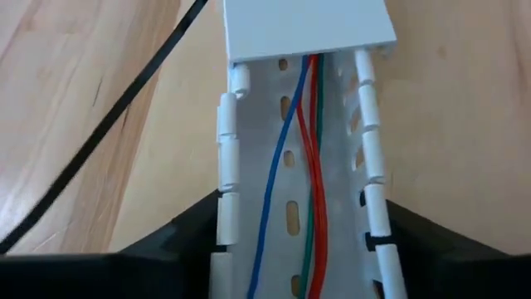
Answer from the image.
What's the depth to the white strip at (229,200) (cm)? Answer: 7.6 cm.
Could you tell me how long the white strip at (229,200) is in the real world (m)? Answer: Somewhere around 0.014 m.
